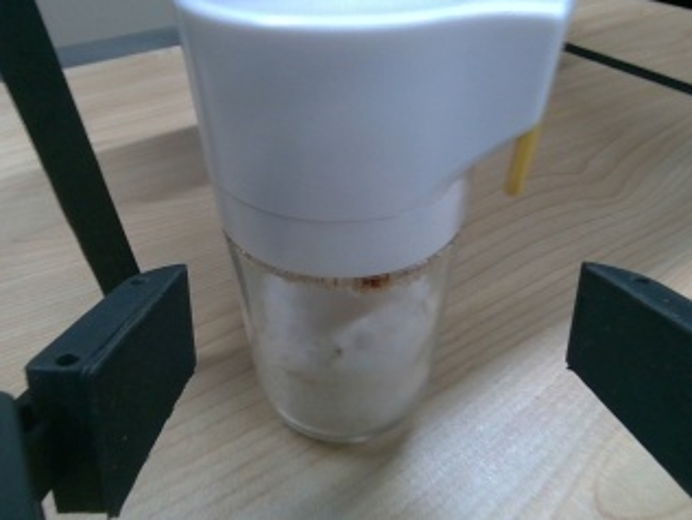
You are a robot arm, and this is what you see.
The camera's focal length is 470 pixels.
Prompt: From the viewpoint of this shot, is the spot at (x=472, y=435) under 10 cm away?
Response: no

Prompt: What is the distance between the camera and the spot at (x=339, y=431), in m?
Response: 0.15

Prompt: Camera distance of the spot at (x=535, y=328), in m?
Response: 0.20

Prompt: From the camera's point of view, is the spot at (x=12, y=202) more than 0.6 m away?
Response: no

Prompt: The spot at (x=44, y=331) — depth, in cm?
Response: 20

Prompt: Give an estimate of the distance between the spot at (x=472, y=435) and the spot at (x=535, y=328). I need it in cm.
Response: 6

